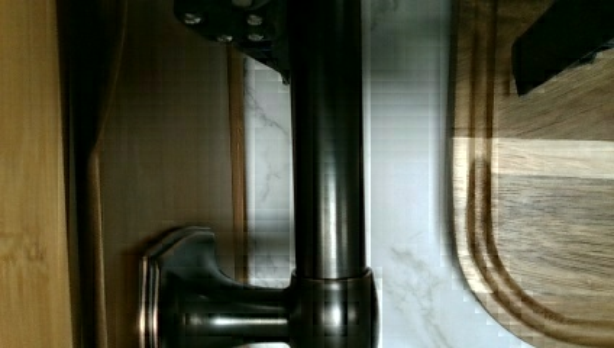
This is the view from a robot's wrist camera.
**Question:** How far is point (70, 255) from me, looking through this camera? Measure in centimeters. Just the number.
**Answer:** 9.1

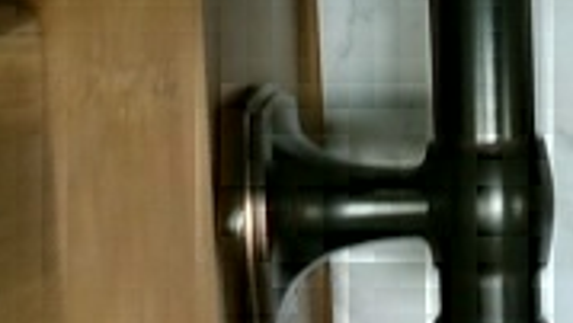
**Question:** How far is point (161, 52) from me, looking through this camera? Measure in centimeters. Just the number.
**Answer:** 16.4

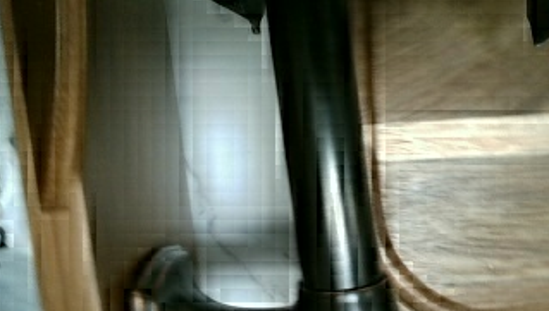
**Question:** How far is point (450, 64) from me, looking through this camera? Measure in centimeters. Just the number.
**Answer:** 19.5

